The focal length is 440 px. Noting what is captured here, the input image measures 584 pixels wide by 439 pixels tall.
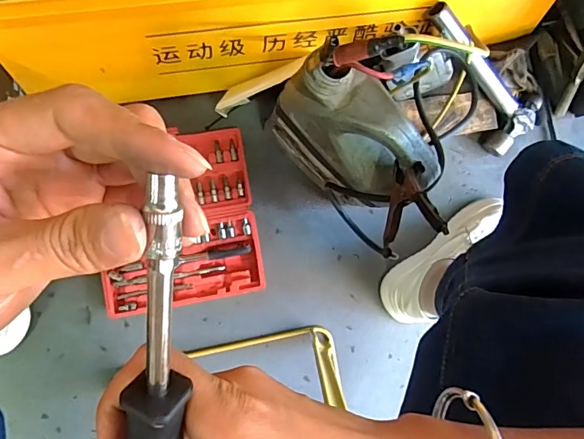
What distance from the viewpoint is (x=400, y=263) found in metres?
0.754

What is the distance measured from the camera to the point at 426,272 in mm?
673

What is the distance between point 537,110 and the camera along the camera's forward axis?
2.434ft

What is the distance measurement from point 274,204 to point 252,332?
20.8 cm

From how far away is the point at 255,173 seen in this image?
0.716 metres

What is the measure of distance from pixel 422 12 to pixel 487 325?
48.7cm

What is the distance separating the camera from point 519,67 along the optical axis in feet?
2.316

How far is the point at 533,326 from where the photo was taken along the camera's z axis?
29.2 cm

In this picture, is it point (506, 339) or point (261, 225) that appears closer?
point (506, 339)

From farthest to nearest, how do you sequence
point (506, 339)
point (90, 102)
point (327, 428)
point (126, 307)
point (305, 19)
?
point (126, 307)
point (305, 19)
point (506, 339)
point (327, 428)
point (90, 102)

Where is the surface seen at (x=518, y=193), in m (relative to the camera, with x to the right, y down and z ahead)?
(0.247, -0.029, 0.478)

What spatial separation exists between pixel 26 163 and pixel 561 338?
0.300 meters

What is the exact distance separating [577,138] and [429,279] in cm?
42.3

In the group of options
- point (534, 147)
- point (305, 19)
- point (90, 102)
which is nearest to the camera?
point (90, 102)

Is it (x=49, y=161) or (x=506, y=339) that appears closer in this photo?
(x=49, y=161)

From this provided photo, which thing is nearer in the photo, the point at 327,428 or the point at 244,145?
the point at 327,428

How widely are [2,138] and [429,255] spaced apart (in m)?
0.671

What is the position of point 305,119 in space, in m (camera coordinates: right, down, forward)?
(0.017, -0.120, 0.518)

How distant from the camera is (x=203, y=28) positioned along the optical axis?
0.572 metres

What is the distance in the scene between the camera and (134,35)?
0.562 m

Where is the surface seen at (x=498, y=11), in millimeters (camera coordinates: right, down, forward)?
(320, -323, 656)

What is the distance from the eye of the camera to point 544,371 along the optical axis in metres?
0.286

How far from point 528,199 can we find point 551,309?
213 mm
